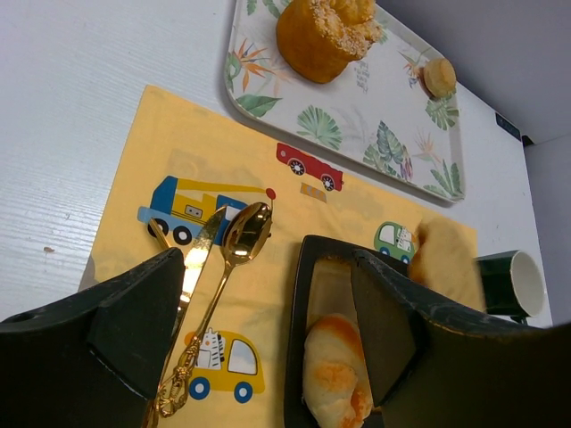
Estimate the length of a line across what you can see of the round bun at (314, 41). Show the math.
Actual span ≈ 12.2 cm
Opposite edges: (277, 41), (375, 41)
Apparent span = 375 − 277 = 98 px
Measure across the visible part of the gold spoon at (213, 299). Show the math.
Actual span ≈ 20.1 cm
Opposite edges: (159, 411), (262, 202)
Apparent span = √((262 − 159)² + (411 − 202)²) = 233 px
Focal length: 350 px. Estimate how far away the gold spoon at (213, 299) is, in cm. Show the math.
Depth = focal length × actual span ÷ apparent span = 350 × 20.1 ÷ 233 = 30.2 cm
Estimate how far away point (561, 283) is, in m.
0.733
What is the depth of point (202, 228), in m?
0.338
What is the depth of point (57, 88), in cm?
30.0
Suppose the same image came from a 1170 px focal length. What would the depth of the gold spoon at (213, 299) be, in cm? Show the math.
Depth = focal length × actual span ÷ apparent span = 1170 × 20.1 ÷ 233 = 100.9 cm
